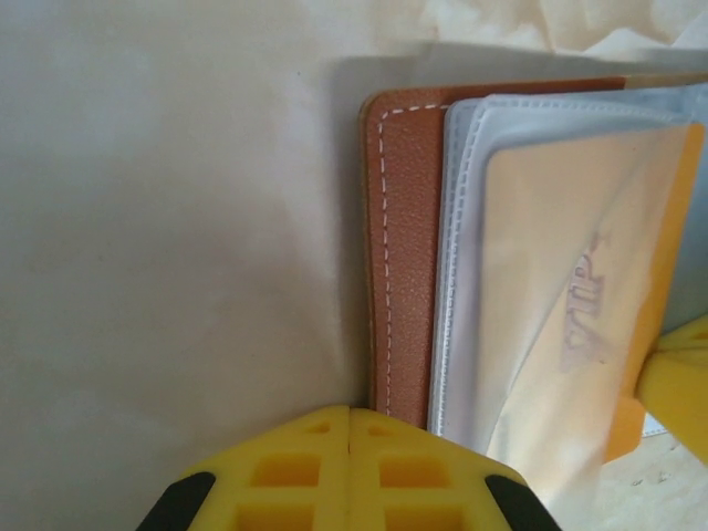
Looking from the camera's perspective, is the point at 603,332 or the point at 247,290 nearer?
the point at 247,290

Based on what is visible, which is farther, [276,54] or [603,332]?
[603,332]

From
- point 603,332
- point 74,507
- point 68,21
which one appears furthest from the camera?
point 603,332

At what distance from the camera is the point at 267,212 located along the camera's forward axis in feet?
0.24

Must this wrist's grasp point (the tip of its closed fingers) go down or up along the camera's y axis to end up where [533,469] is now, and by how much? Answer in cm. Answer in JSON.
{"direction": "down", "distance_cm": 1.8}

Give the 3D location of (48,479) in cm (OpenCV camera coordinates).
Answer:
(-5.0, 3.5, 7.2)

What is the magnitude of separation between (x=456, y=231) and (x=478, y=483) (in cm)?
4.3

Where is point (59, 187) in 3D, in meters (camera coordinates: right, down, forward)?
(-0.040, -0.011, 0.060)

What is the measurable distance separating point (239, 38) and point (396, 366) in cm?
6.4

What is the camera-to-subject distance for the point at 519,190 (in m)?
0.08

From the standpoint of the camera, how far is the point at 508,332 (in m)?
0.09

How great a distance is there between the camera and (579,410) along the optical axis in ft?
0.36

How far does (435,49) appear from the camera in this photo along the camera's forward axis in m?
0.07

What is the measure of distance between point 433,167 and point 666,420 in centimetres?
9.0

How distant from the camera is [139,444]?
0.250 feet

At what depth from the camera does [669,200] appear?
0.329 feet

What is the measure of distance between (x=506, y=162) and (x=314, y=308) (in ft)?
0.15

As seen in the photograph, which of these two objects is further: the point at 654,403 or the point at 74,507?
the point at 654,403

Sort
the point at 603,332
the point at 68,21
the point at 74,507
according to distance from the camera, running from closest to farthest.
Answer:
the point at 68,21
the point at 74,507
the point at 603,332

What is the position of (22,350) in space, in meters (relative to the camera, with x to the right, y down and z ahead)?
(-0.049, 0.012, 0.064)

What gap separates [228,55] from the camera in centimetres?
6.3

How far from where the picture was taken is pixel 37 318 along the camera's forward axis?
0.210 ft

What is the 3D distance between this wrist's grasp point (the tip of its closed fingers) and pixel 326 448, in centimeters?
2.4

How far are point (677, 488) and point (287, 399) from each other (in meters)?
0.17

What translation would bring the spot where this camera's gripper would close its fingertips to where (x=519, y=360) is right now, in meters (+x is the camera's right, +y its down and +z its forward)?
(0.038, -0.014, 0.003)

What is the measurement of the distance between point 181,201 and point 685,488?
21.2 cm

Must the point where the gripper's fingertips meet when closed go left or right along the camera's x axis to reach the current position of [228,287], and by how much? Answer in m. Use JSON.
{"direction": "left", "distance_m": 0.021}
